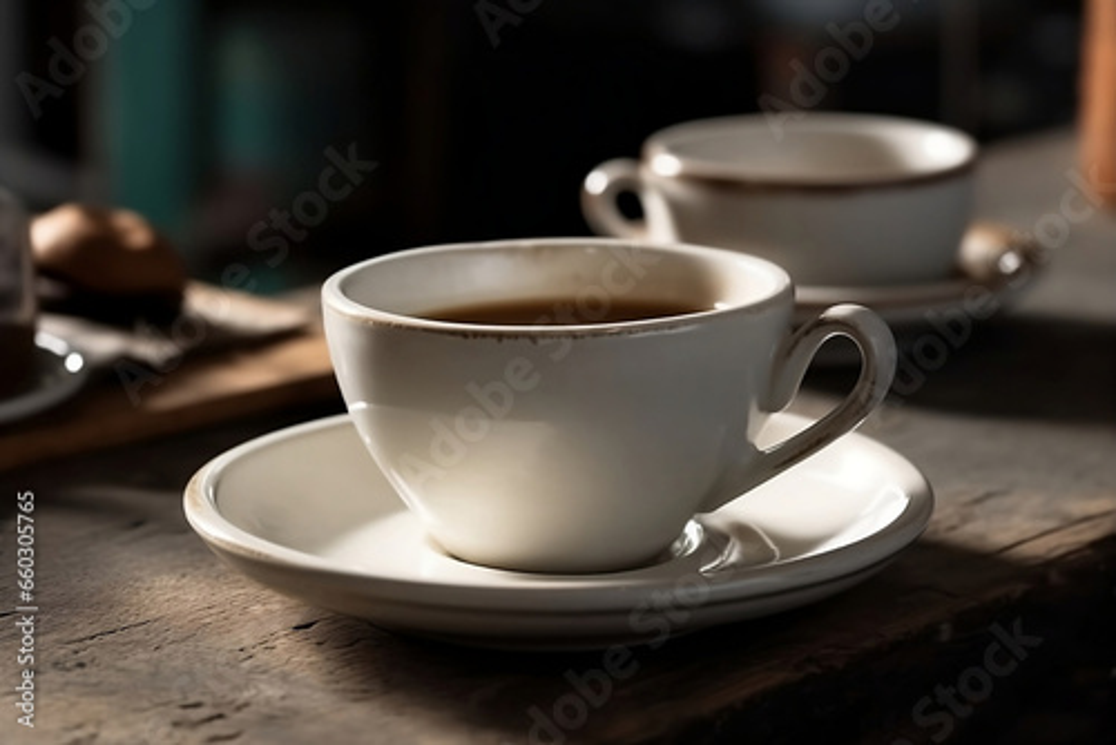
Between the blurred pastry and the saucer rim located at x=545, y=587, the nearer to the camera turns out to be the saucer rim.
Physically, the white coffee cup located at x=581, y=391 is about 0.11 m in length.
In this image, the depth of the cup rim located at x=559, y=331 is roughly 0.56 m.
